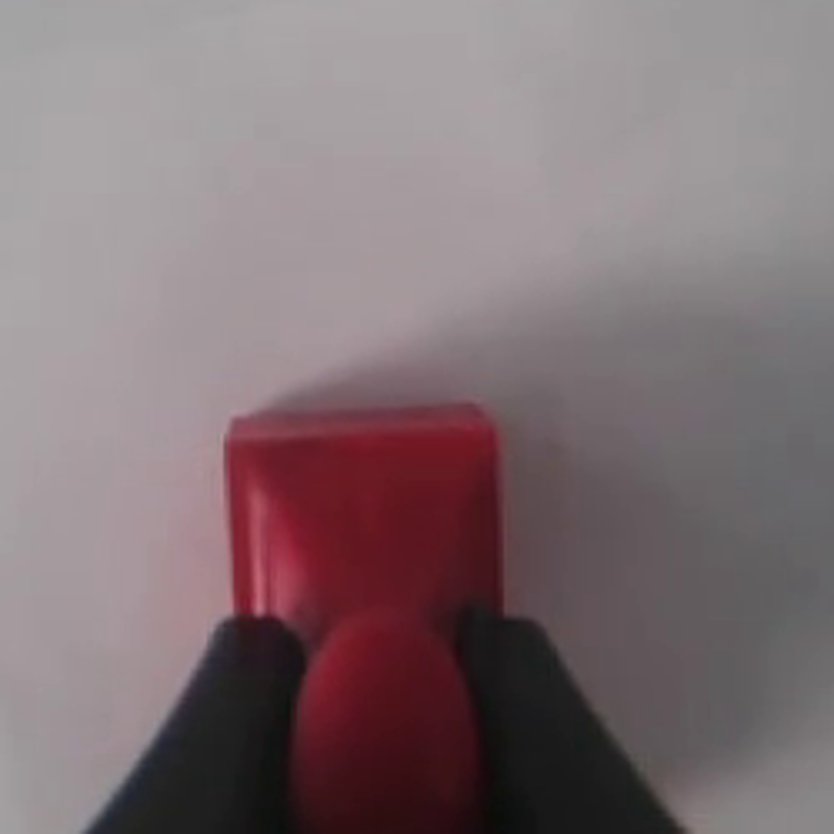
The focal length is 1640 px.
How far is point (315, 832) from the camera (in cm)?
9.3
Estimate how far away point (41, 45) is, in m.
0.13
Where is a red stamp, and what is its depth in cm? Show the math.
Position in the image: (361, 515)
Endpoints: (230, 526), (500, 515)
Size in pixels = sqrt((500 - 230)^2 + (526 - 515)^2) = 270 px
Real size: about 1.9 cm
Distance = focal length * real size / size in pixels = 1640 * 1.9 / 270 = 11.5 cm
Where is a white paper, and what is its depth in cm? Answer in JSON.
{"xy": [795, 248], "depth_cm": 13.0}
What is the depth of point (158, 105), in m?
0.13
